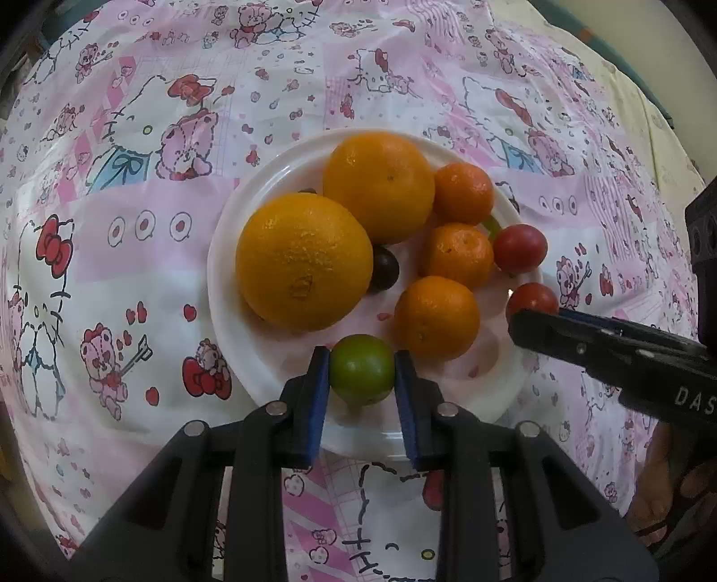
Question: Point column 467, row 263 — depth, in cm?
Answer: roughly 14.1 centimetres

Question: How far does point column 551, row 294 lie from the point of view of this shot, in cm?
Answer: roughly 12.3 centimetres

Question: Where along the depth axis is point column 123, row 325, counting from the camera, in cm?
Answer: roughly 10.8 centimetres

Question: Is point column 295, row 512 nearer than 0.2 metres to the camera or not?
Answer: yes

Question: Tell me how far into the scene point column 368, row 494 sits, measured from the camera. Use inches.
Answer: roughly 4.9 inches

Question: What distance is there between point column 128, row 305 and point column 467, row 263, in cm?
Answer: roughly 18.8 centimetres

